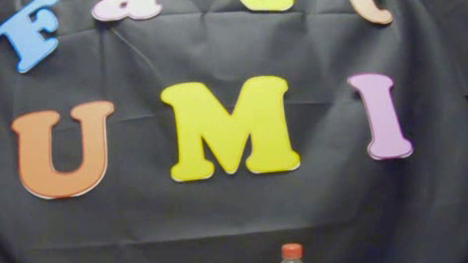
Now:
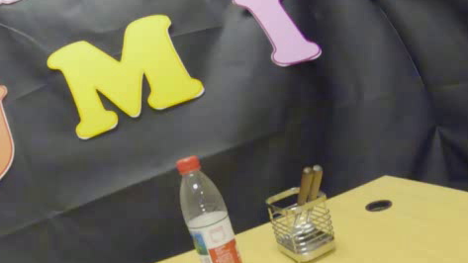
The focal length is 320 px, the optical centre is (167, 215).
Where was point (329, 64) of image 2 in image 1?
[415, 163]
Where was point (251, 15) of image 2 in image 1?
[361, 99]
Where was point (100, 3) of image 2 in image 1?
[224, 47]
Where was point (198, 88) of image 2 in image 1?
[295, 162]
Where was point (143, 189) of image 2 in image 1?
[219, 243]
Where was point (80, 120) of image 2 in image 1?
[178, 161]
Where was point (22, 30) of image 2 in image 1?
[143, 52]
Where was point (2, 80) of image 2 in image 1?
[110, 97]
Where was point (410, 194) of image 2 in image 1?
out of view
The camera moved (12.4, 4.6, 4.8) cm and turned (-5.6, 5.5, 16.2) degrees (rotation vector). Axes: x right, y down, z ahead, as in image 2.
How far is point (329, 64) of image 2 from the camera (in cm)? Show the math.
Same point in image 1: (415, 163)
Lens distortion: too large to triangulate
Depth ≈ 73.7 cm
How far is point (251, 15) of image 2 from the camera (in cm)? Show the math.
Same point in image 1: (361, 99)
Lens distortion: too large to triangulate
Depth ≈ 71.1 cm
